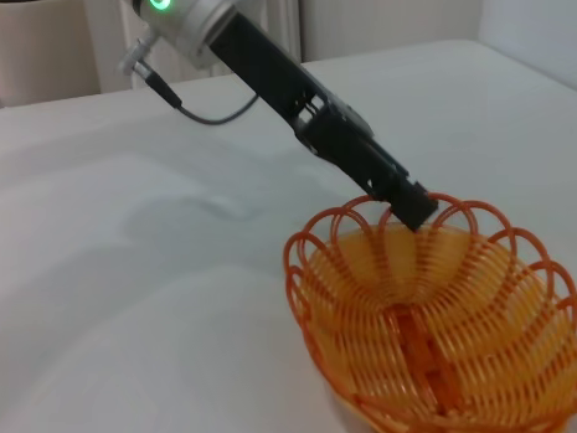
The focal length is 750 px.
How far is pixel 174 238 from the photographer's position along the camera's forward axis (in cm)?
48.2

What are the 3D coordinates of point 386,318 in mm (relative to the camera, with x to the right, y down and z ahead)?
(50, 52, 384)

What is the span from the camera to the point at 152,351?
38.2cm

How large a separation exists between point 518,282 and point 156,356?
182mm

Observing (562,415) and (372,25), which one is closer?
(562,415)

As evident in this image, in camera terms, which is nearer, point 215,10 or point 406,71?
point 215,10

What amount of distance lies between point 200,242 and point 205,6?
162 mm

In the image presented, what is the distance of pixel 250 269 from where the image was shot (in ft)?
1.456

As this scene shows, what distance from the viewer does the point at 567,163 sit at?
54.1 centimetres

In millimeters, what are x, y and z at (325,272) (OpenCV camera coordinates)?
(19, 29, 388)

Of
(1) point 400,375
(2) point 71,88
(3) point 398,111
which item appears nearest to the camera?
(1) point 400,375

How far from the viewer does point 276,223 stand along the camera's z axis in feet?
1.607

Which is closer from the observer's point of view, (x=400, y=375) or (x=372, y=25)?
(x=400, y=375)

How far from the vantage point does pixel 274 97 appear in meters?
0.371

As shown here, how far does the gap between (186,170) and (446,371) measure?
28.7cm

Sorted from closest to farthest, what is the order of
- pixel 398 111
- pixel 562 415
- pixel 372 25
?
1. pixel 562 415
2. pixel 398 111
3. pixel 372 25

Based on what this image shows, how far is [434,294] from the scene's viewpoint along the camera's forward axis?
393mm

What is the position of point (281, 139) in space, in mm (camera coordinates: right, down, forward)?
(-6, -62, 610)

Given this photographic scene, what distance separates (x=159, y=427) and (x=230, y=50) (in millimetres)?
181

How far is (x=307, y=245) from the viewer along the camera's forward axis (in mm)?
434

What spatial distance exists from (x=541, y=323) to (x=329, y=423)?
4.18 inches

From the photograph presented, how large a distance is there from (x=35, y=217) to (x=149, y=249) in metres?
0.100

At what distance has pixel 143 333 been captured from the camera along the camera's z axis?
0.396 meters
